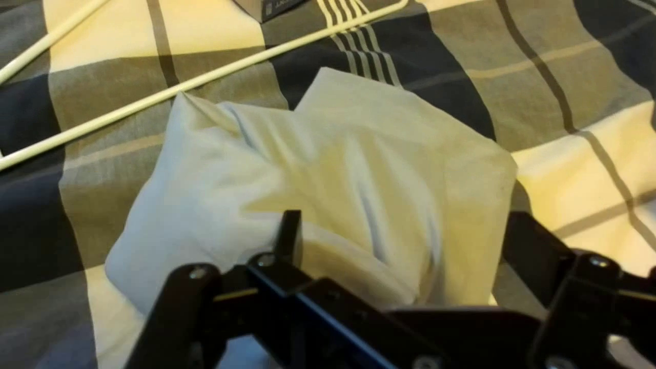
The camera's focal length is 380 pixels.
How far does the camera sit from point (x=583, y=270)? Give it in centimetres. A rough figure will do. approx. 11 centimetres
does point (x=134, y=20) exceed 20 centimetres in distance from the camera yes
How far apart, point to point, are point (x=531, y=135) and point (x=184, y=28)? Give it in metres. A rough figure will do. approx. 0.30 metres
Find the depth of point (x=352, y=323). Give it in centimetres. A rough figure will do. approx. 8 centimetres
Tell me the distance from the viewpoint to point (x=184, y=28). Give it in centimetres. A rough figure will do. approx. 30 centimetres
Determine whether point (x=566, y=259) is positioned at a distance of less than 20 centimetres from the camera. yes
